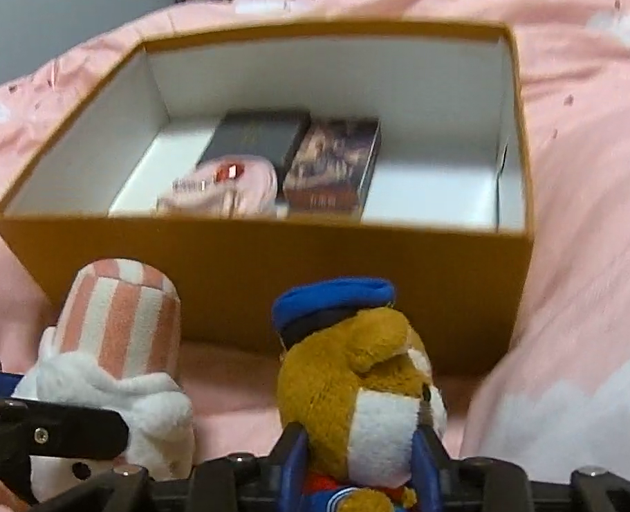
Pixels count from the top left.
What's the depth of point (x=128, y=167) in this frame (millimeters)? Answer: 405 mm.
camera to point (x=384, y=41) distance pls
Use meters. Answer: 0.354 m.
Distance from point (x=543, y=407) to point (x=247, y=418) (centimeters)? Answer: 15.2 cm.
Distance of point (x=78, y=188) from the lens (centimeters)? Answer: 34.6 cm.
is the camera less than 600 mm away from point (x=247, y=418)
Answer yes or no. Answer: Yes.
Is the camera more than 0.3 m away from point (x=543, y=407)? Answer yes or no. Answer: No.
